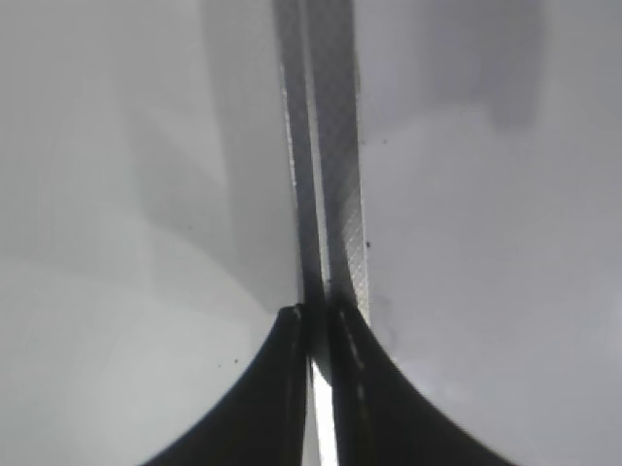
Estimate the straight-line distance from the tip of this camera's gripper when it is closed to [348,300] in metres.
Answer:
0.02

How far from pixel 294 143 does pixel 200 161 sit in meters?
0.02

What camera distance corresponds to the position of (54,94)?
0.10 m

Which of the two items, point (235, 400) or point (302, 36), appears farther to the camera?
point (302, 36)

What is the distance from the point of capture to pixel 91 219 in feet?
0.36

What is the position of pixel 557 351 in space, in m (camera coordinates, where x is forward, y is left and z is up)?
(0.126, -0.064, -0.035)

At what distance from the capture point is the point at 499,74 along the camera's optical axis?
10.4 cm

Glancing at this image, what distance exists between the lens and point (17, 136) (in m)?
0.10

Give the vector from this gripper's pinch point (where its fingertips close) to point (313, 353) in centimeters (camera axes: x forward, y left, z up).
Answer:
(0.5, 0.2, 0.0)

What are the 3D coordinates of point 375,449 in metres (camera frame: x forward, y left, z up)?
(0.064, -0.009, -0.031)

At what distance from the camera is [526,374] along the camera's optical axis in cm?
12.8

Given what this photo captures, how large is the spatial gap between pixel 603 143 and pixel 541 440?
8.3 cm

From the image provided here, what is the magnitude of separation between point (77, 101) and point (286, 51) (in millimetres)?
46

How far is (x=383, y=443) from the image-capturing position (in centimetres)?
6.5

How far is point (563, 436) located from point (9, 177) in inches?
6.13

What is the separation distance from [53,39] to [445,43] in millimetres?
81

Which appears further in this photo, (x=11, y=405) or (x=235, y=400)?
(x=11, y=405)

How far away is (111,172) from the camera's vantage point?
10.8 centimetres

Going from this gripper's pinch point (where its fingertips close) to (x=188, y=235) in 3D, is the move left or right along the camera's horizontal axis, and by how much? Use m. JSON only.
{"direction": "left", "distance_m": 0.032}

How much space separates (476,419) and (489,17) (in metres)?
0.10

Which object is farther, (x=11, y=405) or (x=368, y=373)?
(x=11, y=405)

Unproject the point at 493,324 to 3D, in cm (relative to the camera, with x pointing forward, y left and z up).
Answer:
(12.3, -4.7, -2.7)

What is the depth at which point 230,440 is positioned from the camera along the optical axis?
0.07 m

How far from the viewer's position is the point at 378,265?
4.68 inches
